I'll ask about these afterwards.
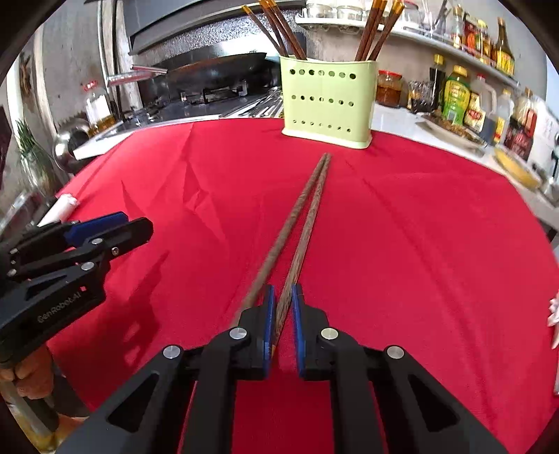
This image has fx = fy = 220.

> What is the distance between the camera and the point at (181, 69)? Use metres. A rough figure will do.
The distance between the lens and the point at (181, 69) is 0.40m.
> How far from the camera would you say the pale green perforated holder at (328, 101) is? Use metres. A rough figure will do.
The camera depth at the pale green perforated holder at (328, 101) is 0.25m.
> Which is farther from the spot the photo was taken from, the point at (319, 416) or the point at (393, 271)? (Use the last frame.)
Out of the point at (319, 416) and the point at (393, 271), the one further from the camera is the point at (393, 271).
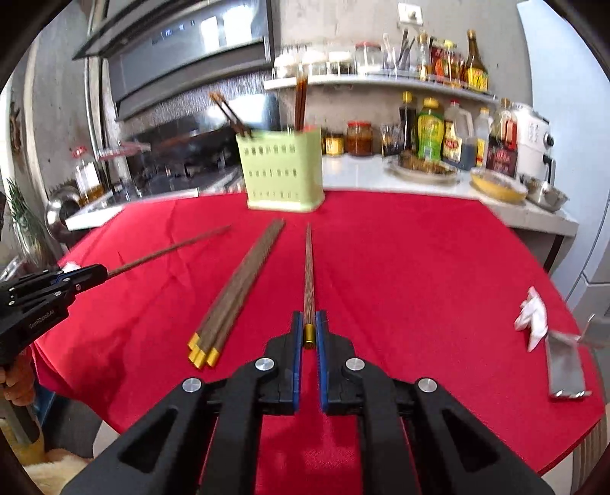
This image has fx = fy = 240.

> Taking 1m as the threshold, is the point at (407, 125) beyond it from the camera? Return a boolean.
False
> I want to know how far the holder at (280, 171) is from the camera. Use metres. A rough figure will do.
The photo places the holder at (280, 171) at a depth of 0.37m.
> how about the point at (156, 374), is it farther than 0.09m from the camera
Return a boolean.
True
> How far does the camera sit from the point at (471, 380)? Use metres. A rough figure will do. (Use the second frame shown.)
From where the picture was taken, the point at (471, 380) is about 0.14m away.
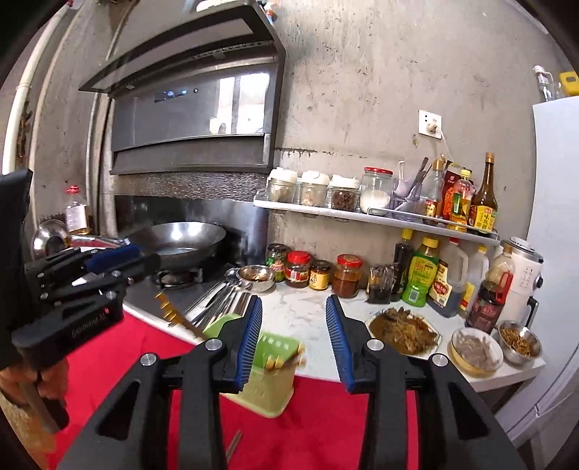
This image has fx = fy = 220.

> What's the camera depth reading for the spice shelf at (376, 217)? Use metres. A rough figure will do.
From the viewpoint of this photo, the spice shelf at (376, 217) is 0.57m away.
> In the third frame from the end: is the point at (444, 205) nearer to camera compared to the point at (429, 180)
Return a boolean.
True
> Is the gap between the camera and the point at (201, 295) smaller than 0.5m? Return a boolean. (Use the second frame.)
True
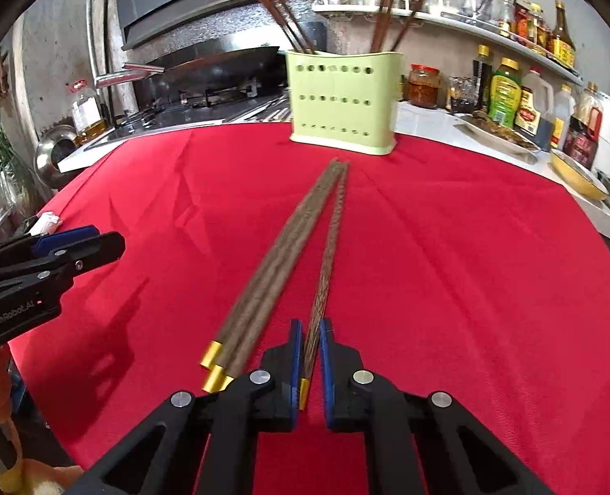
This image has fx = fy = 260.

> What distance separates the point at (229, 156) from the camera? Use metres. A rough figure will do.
In this image, the depth of the point at (229, 156) is roughly 0.32m.
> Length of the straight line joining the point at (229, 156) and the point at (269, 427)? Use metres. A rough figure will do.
The estimated distance from the point at (269, 427) to the point at (229, 156) is 0.33m.
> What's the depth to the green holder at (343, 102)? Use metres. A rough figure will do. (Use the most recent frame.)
The camera is separated from the green holder at (343, 102) by 0.27m.
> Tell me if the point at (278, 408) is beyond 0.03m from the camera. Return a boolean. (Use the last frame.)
True
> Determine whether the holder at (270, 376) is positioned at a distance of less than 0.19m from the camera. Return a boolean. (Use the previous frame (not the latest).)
False
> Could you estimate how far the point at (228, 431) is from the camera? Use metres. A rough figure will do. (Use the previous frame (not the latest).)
The point at (228, 431) sits 0.26m from the camera.
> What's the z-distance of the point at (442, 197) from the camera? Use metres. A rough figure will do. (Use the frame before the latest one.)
From where the picture was taken, the point at (442, 197) is about 0.56m away.
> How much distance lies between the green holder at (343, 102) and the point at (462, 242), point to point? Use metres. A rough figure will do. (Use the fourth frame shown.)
The distance of the green holder at (343, 102) from the point at (462, 242) is about 0.21m.
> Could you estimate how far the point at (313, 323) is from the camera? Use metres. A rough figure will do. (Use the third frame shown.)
The z-distance from the camera to the point at (313, 323) is 0.58m.
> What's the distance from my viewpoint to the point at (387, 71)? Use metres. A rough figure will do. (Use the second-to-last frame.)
Relative to the camera, the point at (387, 71) sits at a depth of 0.53m.
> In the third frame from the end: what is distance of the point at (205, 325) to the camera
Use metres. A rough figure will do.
The point at (205, 325) appears at a camera distance of 0.20m.
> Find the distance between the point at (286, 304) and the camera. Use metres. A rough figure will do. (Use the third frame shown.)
The photo places the point at (286, 304) at a depth of 0.66m.
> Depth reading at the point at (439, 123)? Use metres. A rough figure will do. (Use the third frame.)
The camera is separated from the point at (439, 123) by 0.54m.
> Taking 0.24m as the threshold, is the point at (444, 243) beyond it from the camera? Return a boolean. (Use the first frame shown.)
False
